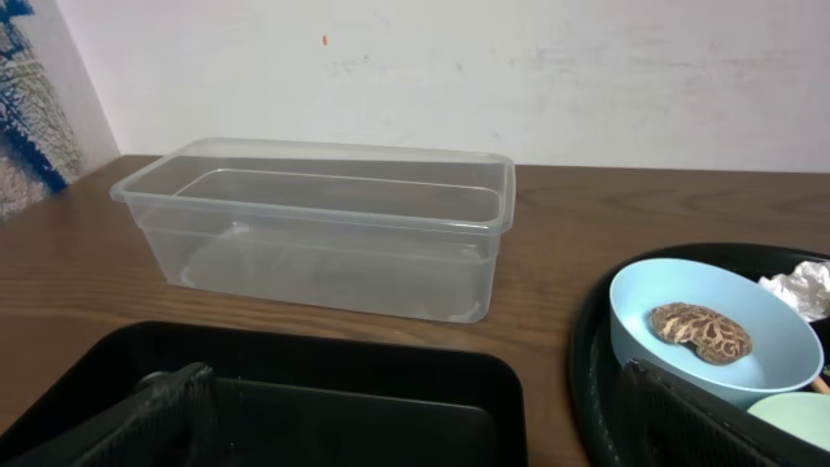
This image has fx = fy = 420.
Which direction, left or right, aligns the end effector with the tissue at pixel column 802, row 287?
Right
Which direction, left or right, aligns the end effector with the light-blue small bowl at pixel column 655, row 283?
Right
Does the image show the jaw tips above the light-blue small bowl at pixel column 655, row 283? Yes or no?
No
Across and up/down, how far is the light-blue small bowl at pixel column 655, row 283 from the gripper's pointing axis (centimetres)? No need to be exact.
Right: 19cm / down: 11cm
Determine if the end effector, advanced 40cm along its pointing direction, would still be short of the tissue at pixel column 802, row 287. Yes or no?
No
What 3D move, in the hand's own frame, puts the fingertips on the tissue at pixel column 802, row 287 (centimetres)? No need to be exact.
Right: 30cm / down: 11cm / forward: 20cm
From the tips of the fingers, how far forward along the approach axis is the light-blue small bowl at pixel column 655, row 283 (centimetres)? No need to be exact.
21cm
